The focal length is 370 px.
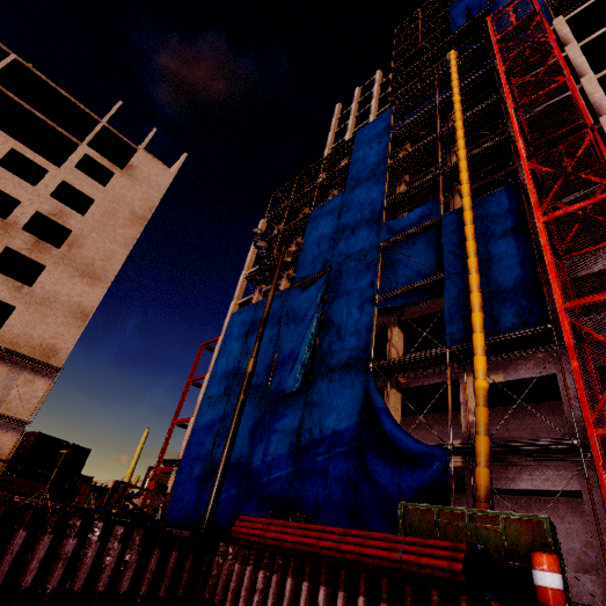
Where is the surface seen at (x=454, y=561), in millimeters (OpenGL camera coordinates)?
(2605, -4392, -6274)

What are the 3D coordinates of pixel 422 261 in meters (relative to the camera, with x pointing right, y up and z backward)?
(6.50, 2.28, -19.63)

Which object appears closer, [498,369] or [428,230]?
[498,369]

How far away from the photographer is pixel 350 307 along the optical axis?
21.4 m

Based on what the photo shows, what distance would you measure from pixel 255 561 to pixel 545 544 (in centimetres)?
681

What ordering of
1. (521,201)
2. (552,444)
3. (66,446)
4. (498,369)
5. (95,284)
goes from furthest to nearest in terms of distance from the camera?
1. (95,284)
2. (521,201)
3. (498,369)
4. (552,444)
5. (66,446)

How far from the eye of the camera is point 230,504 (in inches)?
805

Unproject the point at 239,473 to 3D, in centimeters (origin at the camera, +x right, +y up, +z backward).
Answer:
(-349, -950, -2122)

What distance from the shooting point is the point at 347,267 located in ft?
77.7

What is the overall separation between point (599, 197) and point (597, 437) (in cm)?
834

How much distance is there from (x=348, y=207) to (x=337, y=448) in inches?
686

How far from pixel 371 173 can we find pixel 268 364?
16.0 meters

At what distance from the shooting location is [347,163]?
31.7 metres

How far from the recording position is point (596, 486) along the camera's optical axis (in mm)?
11095

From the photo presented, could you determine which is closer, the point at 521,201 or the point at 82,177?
the point at 521,201

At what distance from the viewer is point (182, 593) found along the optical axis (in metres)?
9.66

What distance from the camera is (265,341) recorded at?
2636 centimetres

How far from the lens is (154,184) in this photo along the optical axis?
4052 cm

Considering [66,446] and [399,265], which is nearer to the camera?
[66,446]

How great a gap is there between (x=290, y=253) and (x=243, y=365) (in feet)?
41.1

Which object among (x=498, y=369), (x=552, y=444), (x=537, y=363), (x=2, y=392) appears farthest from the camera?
(x=2, y=392)

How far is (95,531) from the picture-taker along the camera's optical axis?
29.1ft

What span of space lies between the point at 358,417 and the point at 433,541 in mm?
10217
